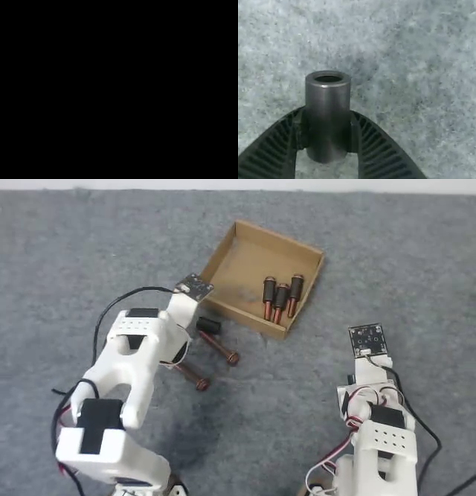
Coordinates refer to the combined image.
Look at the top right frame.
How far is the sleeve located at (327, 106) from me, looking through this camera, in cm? roughly 11.0 cm
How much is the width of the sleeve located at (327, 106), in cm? roughly 1.9 cm
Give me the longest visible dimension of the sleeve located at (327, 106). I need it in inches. roughly 1.6 in
